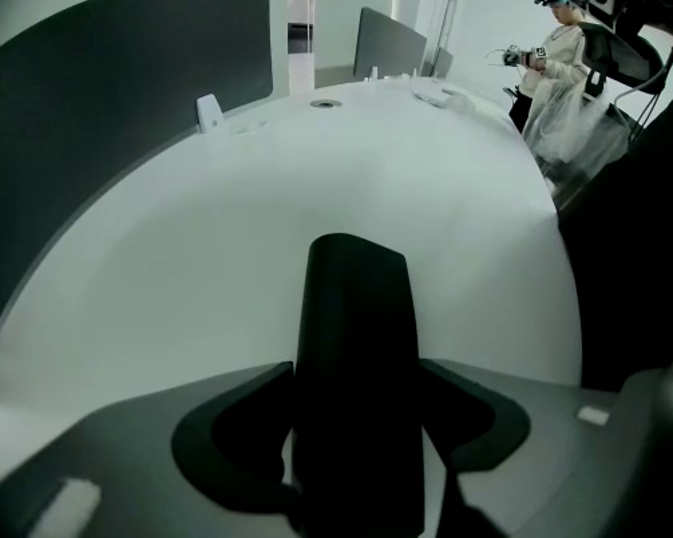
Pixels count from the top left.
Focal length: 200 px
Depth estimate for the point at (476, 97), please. About 73 centimetres
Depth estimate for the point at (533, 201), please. About 21 centimetres
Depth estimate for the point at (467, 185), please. About 22 centimetres
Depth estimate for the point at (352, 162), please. About 23 centimetres
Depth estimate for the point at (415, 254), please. About 16 centimetres
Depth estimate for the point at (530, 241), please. About 17 centimetres
